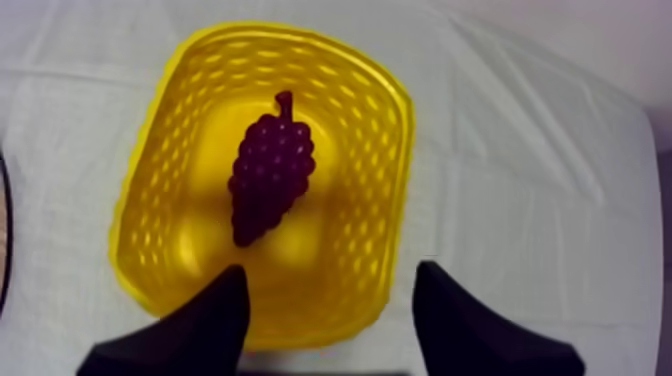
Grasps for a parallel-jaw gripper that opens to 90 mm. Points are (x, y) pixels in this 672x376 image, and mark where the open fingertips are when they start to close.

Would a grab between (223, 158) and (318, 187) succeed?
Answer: Yes

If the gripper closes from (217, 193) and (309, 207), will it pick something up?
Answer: No

